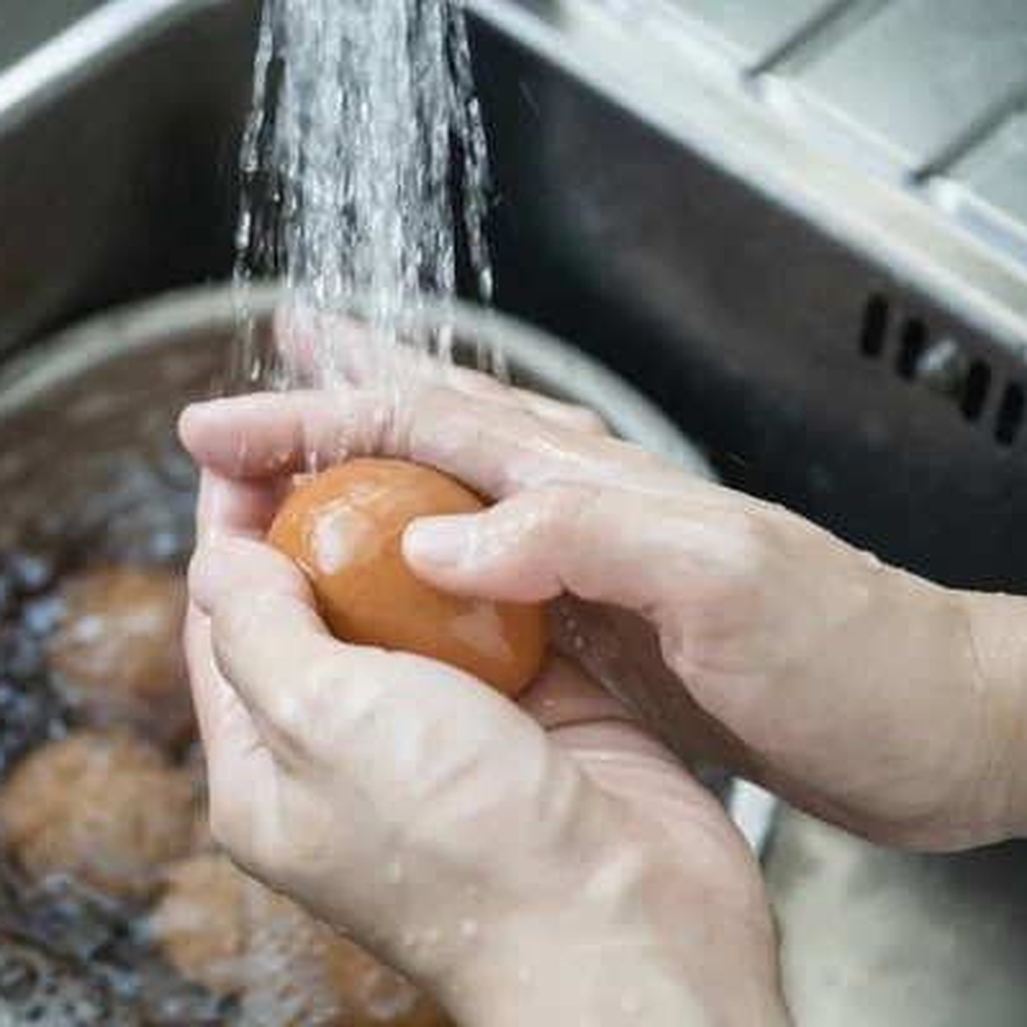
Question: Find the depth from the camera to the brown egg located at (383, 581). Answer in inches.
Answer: 18.6 inches

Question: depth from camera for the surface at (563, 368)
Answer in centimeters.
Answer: 58.2 centimeters

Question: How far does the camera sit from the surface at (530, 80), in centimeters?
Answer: 58.6 centimeters

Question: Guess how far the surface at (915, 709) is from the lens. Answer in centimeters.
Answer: 47.3 centimeters

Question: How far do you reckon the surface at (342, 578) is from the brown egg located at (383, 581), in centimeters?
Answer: 0.8 centimeters

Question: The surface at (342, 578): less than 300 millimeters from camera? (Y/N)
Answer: N

